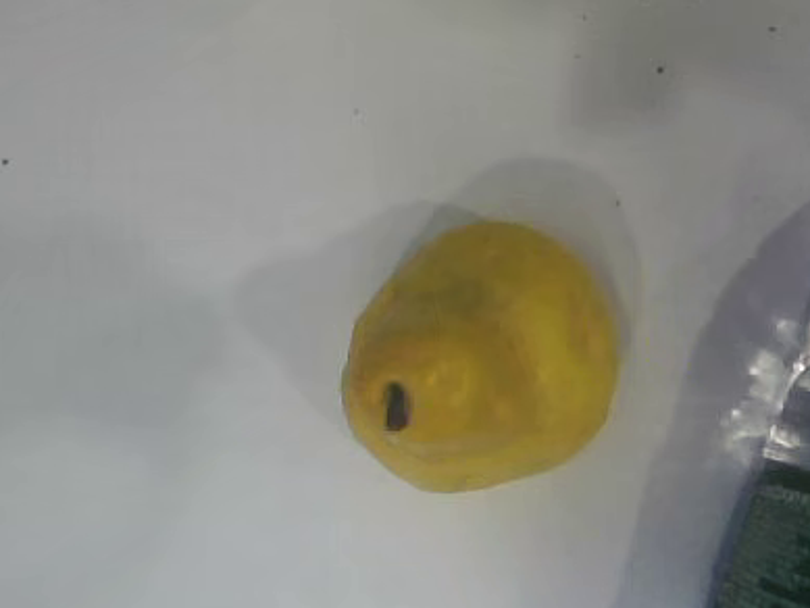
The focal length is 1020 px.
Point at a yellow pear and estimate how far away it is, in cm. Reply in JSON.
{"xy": [482, 371], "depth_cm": 22.9}
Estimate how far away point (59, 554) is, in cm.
32.4
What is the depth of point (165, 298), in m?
0.314
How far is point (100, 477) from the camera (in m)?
0.321
